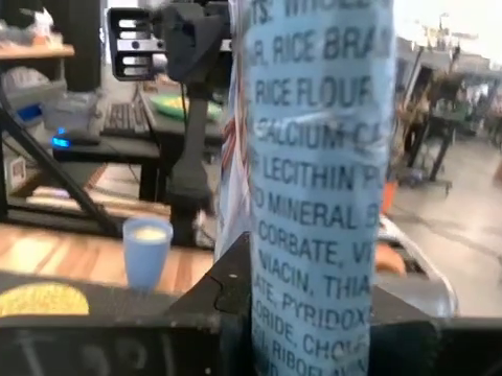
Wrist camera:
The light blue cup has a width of 2.7 inches.
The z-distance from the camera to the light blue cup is 21.0 inches.
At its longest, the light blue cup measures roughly 4.8 inches.
